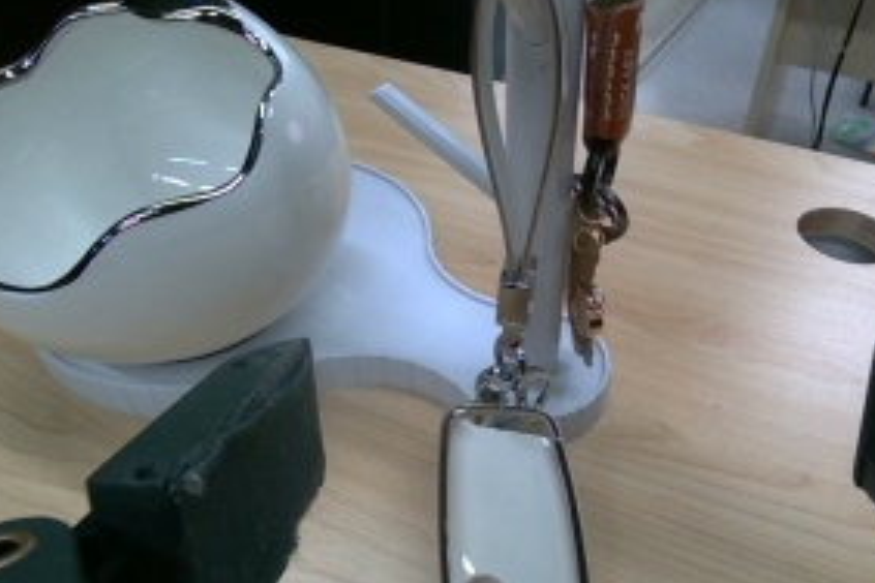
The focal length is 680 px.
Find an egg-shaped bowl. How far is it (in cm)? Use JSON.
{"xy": [128, 169], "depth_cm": 26.7}
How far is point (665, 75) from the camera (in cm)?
205.8
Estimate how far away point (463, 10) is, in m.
1.331
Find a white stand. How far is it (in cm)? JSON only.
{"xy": [392, 330], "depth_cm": 25.8}
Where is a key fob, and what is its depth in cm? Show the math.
Position in the image: (513, 531)
Opposite edges: (442, 530), (579, 524)
Apparent span = sqrt((579 - 442)**2 + (530 - 524)**2) = 137 px
Actual span ~ 3.8 cm
Distance from the camera = focal length * actual span / apparent span = 680 * 3.8 / 137 = 18.9 cm
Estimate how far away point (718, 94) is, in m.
1.969
